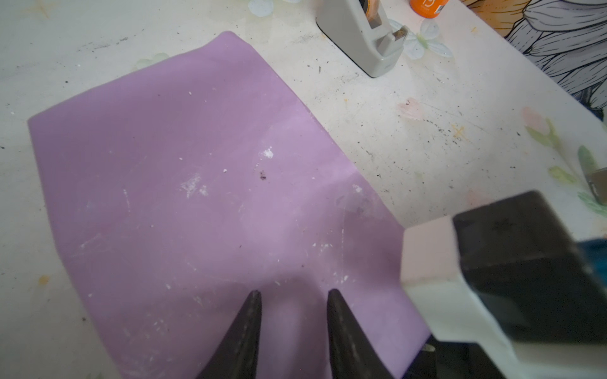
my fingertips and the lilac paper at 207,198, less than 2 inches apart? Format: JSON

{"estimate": false}

